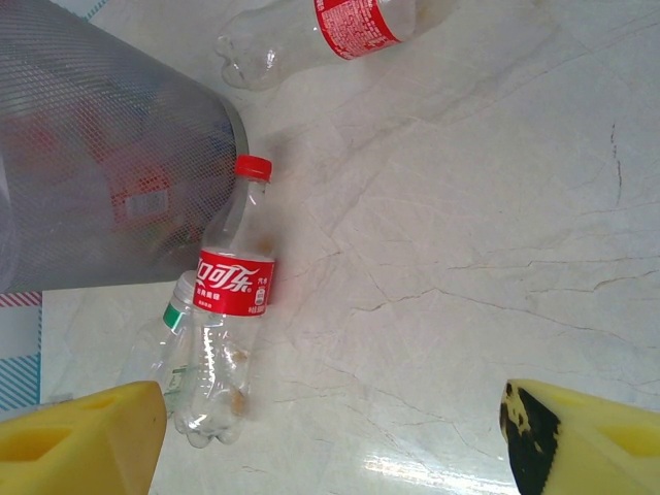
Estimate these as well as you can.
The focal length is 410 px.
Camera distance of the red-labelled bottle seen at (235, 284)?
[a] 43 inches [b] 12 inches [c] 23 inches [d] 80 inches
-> b
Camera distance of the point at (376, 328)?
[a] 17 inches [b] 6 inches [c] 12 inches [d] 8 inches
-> c
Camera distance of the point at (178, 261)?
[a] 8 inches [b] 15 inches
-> b
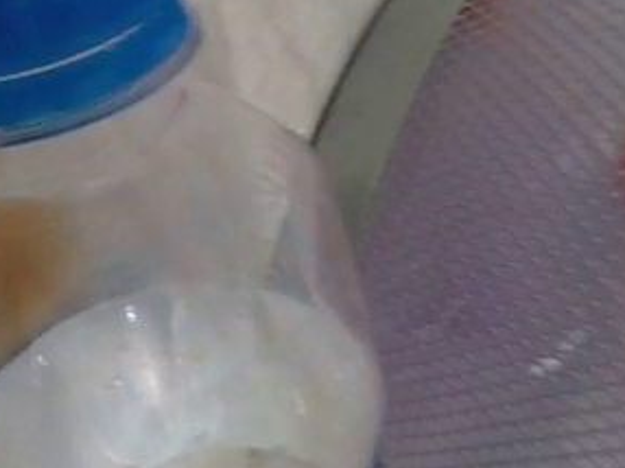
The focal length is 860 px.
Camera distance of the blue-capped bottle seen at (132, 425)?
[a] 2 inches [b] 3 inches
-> b
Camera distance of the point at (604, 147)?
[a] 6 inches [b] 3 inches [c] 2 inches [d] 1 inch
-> a
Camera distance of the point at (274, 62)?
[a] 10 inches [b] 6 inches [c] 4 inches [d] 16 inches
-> b
